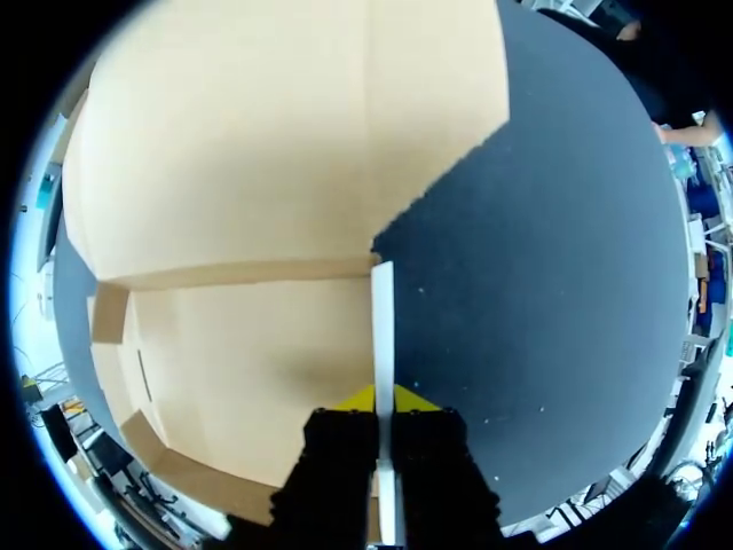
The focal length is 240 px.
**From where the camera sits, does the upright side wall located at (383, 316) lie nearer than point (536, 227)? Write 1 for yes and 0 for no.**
1

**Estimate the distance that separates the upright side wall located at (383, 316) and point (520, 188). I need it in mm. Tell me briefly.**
The estimated distance from point (520, 188) to the upright side wall located at (383, 316) is 104 mm.

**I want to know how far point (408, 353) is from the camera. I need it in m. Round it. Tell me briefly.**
The range from the camera to point (408, 353) is 0.11 m.

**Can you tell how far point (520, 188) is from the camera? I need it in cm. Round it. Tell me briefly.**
From the lens, point (520, 188) is about 11 cm away.

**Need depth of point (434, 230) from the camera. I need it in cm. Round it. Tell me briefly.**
The estimated depth of point (434, 230) from the camera is 11 cm.

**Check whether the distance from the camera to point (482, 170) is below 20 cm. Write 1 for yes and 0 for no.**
1

